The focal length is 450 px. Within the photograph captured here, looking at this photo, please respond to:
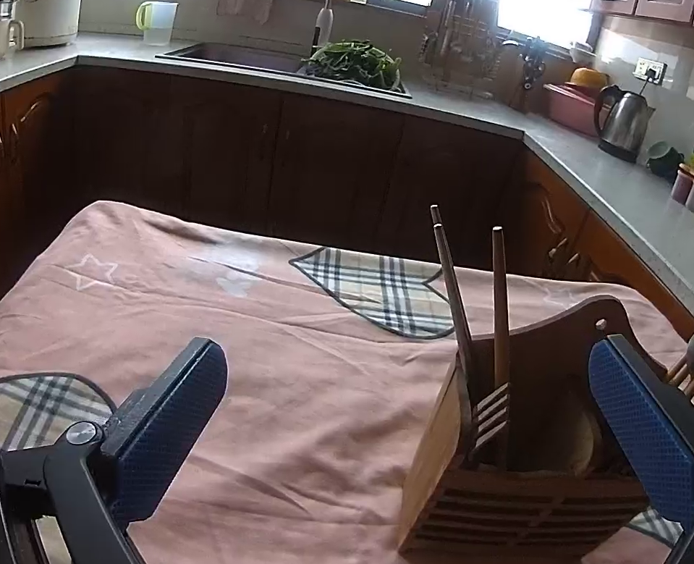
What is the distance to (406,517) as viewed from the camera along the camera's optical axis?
0.262 m

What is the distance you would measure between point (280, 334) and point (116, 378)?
15.8 cm

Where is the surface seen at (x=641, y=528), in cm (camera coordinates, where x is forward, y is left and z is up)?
(26.8, -22.8, -21.8)

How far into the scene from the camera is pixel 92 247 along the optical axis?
0.449 metres

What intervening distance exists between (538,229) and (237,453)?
3.238 feet

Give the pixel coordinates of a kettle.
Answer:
(624,117)

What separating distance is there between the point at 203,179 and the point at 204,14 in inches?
30.01

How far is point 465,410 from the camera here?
199mm

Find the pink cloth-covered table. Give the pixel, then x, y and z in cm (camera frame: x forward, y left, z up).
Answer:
(251, 316), at (42.7, 9.3, -3.5)

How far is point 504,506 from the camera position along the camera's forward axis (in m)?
0.212

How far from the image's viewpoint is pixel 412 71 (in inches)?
61.33

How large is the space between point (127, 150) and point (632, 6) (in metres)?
1.675

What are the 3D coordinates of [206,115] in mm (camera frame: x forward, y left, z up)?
(1197, 422, 467)

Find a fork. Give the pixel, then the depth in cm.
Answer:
[486, 421], 17.9 cm

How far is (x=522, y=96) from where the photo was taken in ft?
4.841

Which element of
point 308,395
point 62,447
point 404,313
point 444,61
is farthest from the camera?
point 444,61

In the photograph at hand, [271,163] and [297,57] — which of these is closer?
[271,163]

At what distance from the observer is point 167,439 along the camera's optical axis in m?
0.087

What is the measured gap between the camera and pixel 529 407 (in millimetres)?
238

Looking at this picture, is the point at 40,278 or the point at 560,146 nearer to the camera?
the point at 40,278

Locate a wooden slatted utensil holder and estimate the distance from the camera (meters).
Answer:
(522, 504), 0.210 meters
